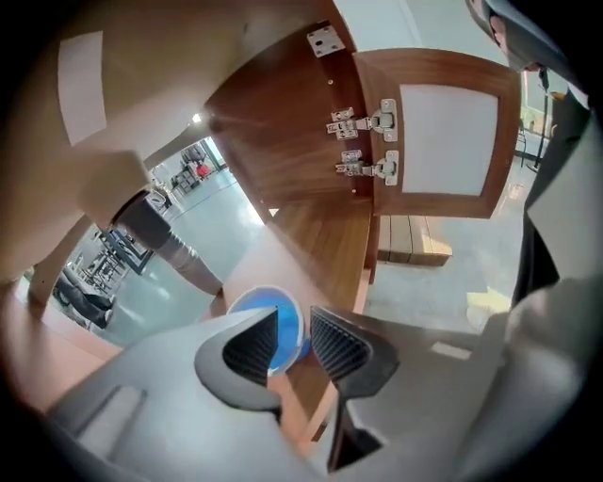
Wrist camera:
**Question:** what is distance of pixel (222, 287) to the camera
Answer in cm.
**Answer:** 23.8

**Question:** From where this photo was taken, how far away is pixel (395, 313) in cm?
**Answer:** 44.5

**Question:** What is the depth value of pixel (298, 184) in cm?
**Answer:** 32.3

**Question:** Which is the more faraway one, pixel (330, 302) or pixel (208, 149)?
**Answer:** pixel (208, 149)

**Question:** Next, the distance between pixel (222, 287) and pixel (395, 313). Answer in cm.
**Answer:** 58.3

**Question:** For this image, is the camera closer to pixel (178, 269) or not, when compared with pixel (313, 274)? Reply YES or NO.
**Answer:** YES

